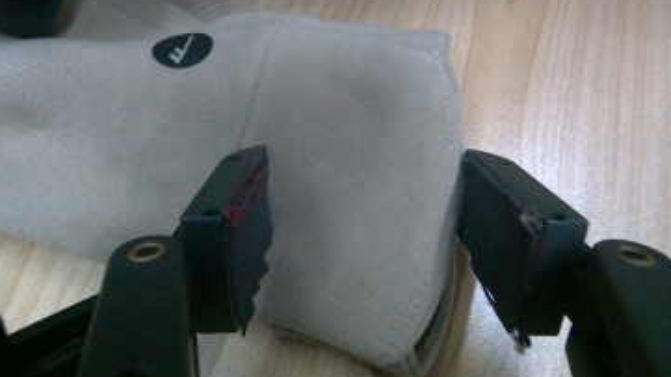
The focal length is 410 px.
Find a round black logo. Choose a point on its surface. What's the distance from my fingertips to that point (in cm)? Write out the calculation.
Where the fingertips would meet: at (361, 194), depth ≈ 11.4 cm
Round black logo: at (183, 51), depth ≈ 12.3 cm
Forward = object depth − fingertip depth = 12.3 − 11.4 = 0.9 cm
Right of the fingertips ≈ -5.4 cm
Down from the fingertips ≈ -4.3 cm
Total distance = √(forward² + right² + down²) = √(0.9² + (-5.4)² + (-4.3)²) = 7.0 cm
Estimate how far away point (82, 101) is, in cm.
11.1
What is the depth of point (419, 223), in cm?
9.3
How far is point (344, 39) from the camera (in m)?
0.121
